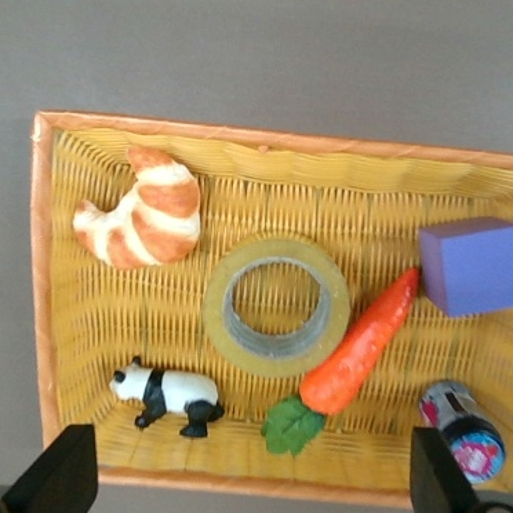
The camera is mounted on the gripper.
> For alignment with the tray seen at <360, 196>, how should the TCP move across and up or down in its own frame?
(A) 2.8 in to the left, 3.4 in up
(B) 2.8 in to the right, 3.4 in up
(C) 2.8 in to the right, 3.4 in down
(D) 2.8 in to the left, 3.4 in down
B
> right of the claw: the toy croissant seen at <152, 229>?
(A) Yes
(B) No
B
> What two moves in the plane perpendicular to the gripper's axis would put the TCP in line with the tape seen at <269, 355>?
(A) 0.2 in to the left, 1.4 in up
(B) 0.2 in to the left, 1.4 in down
B
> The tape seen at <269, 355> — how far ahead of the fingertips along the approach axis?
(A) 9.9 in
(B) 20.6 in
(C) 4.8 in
A
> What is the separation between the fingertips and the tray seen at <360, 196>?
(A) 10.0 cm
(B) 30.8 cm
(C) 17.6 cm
B
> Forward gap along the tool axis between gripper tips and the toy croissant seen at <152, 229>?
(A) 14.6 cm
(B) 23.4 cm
B
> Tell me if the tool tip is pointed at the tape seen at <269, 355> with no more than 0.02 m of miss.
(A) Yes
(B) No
B
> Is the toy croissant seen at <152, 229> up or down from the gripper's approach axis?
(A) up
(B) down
A
